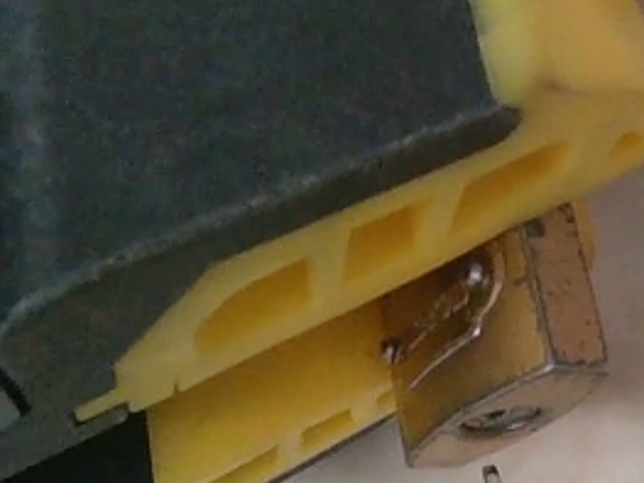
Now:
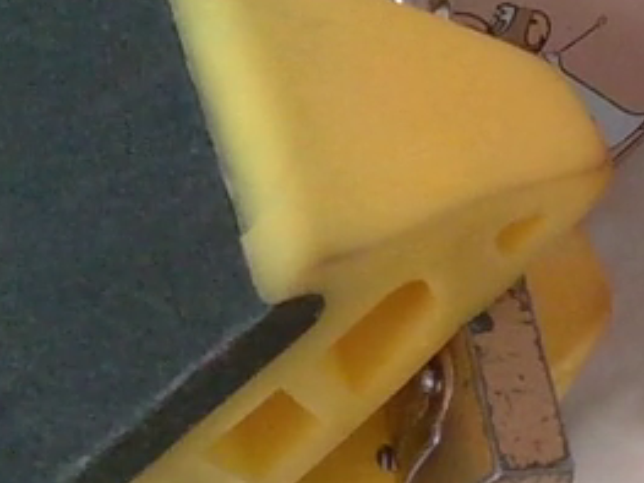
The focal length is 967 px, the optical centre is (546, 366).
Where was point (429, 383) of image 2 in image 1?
moved
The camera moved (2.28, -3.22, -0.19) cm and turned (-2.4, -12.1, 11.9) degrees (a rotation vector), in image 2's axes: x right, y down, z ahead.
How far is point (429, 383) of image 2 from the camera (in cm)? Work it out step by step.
Same point in image 1: it moved, so can't triangulate
Estimated depth ≈ 9.4 cm
